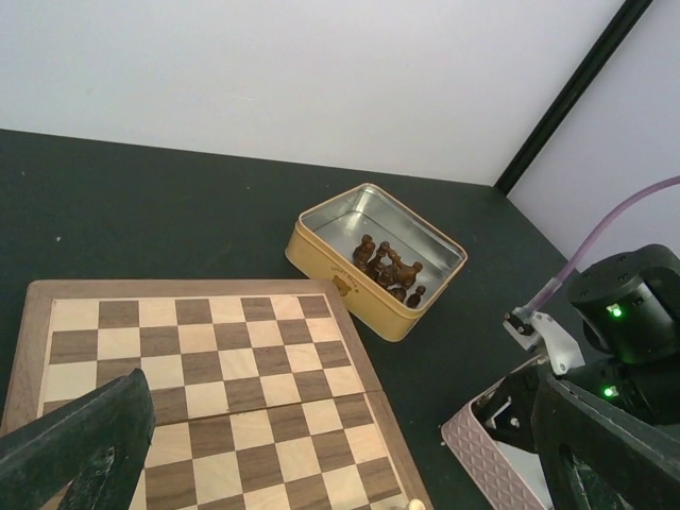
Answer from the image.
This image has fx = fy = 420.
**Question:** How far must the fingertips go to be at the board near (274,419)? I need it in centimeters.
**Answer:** approximately 26.3 centimeters

